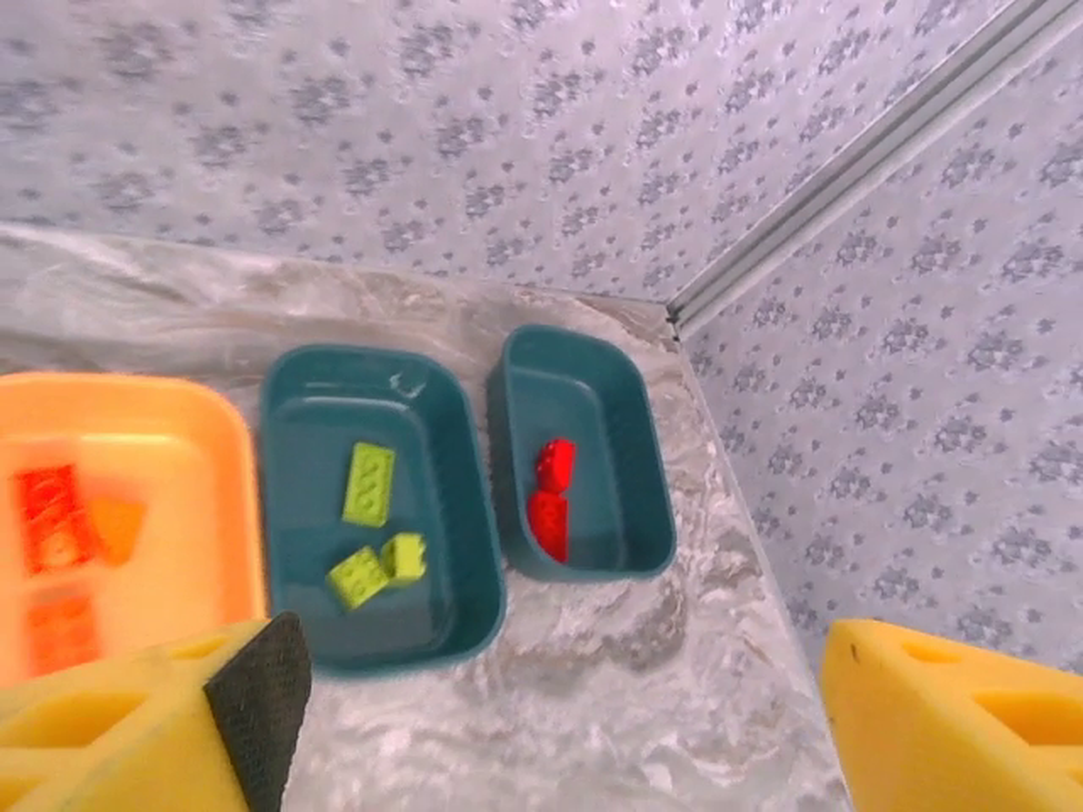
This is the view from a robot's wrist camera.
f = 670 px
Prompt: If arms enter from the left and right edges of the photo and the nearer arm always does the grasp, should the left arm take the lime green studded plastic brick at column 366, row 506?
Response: Yes.

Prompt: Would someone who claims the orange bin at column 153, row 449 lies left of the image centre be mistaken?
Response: No.

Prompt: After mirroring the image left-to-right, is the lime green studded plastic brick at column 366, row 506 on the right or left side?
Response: Right.

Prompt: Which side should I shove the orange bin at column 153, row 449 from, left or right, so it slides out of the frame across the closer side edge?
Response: Right.

